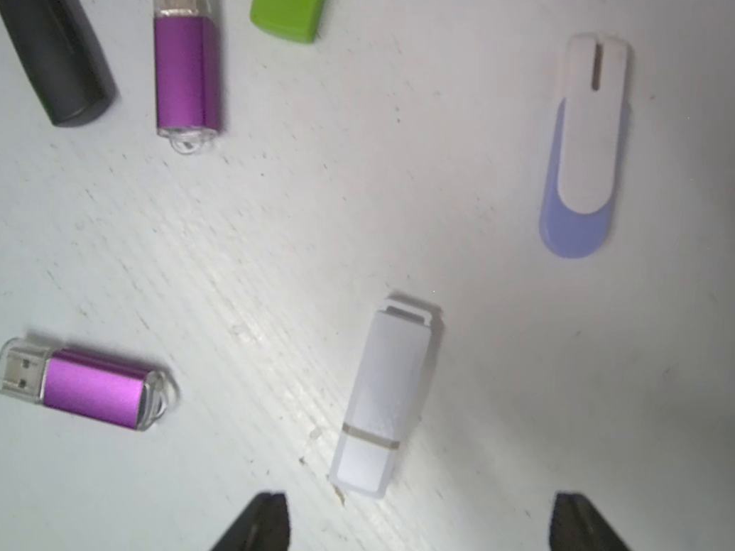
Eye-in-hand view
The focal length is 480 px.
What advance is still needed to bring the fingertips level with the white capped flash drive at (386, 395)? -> Approx. 0.048 m.
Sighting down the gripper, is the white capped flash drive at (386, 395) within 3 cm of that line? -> Yes.
